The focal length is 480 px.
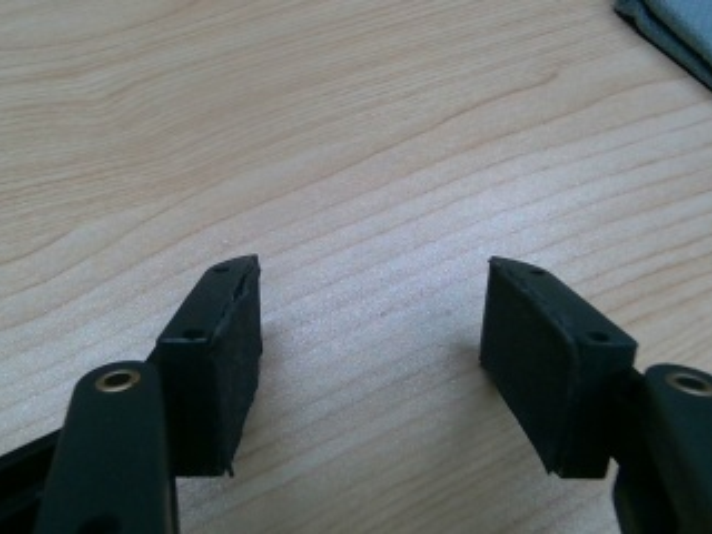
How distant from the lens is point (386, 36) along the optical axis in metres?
0.170

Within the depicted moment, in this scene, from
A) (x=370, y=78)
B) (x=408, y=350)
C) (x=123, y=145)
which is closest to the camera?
(x=408, y=350)

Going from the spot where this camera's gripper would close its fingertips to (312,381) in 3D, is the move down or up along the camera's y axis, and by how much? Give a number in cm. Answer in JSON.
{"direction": "down", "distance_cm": 1.7}

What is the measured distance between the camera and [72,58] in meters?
0.156

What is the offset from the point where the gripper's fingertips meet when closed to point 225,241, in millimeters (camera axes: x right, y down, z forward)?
(-36, -14, 8)

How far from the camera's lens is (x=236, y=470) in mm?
95

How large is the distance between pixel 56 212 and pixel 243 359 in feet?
0.264

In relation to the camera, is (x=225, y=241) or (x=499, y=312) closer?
(x=499, y=312)

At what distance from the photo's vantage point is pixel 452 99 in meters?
0.155

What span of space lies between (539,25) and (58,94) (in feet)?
0.548

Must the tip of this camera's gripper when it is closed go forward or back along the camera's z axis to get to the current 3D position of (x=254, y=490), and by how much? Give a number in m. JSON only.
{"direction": "back", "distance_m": 0.021}

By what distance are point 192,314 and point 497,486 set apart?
68 mm

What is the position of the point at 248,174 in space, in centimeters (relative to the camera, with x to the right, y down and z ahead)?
(-3.0, -2.6, 13.4)

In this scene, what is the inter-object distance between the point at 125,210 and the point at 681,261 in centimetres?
14.5

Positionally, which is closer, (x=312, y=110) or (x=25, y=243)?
(x=25, y=243)

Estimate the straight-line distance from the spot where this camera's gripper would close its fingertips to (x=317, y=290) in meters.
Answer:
0.013

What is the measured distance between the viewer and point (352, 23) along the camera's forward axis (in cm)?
17.3

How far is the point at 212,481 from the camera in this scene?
0.306 ft

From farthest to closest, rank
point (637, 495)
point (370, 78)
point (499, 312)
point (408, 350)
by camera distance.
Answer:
1. point (370, 78)
2. point (408, 350)
3. point (499, 312)
4. point (637, 495)

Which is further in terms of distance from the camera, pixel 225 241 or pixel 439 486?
pixel 225 241

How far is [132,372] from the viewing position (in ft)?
0.215

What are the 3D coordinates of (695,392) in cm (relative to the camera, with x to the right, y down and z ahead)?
(4.5, 1.7, 6.6)

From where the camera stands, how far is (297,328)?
4.38 inches

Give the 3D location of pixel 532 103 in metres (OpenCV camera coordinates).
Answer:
(0.056, -0.052, 0.156)

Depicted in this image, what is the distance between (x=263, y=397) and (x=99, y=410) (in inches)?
1.84

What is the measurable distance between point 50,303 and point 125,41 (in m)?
0.102

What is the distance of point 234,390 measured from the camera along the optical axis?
0.075 m
